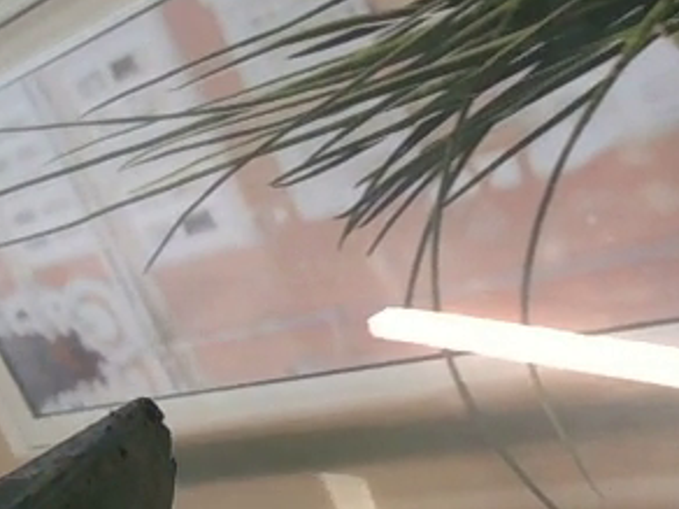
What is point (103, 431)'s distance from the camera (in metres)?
0.129

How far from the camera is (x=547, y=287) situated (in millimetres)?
208

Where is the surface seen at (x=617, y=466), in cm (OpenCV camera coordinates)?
(6.1, 4.7, 21.4)

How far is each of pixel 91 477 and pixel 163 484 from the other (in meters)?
0.032

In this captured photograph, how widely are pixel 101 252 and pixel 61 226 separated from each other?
0.016m

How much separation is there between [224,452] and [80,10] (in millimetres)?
128

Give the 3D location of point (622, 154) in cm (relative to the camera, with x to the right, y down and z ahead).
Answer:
(5.4, -1.9, 18.6)

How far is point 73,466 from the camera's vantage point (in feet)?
0.375

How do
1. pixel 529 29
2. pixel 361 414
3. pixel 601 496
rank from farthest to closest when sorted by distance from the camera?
pixel 361 414 > pixel 601 496 > pixel 529 29

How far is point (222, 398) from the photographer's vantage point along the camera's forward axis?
288 mm

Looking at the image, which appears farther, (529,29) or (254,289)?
(254,289)

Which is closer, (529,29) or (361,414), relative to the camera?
(529,29)

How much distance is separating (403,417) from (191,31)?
0.344ft

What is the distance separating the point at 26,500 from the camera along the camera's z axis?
0.343 ft

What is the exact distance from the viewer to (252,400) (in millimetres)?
280

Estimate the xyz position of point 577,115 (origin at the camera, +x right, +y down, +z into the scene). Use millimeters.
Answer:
(46, -26, 189)

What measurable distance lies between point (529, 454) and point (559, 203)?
0.210 feet

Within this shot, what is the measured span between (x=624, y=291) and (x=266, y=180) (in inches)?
3.61

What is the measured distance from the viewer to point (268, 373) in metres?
0.271

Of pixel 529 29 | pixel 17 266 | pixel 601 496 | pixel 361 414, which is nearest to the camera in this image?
pixel 529 29

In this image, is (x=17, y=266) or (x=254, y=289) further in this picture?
(x=17, y=266)

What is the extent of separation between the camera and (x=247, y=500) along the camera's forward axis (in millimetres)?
300

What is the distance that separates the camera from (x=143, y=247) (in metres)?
0.282
